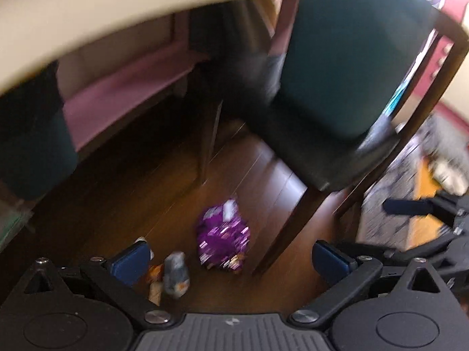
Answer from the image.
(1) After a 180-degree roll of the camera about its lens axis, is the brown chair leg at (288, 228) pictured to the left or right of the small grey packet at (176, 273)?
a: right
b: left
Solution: b
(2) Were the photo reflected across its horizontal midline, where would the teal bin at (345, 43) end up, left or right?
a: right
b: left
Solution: a
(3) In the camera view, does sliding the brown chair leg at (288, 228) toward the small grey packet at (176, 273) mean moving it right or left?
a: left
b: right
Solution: a
